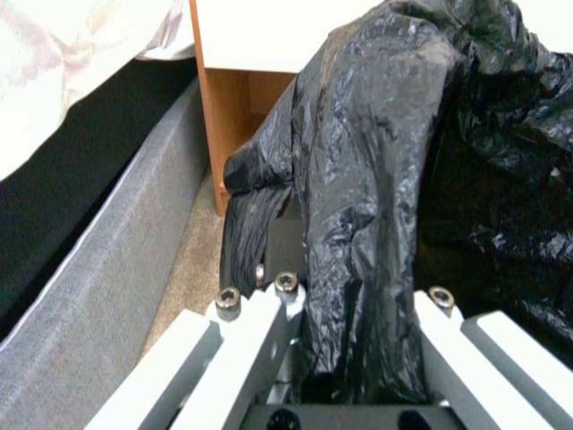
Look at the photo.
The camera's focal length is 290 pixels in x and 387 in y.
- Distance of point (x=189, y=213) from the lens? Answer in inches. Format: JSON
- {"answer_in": 27.2}
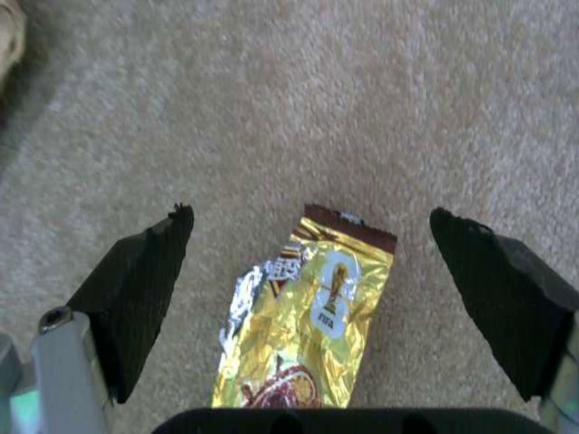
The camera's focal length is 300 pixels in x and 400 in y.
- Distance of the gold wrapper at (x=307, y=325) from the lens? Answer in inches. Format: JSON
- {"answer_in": 6.1}
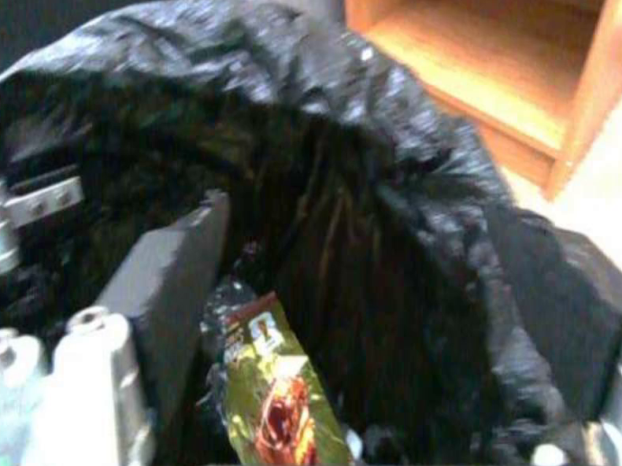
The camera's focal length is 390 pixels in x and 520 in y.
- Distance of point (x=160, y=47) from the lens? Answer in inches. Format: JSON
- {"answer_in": 7.4}
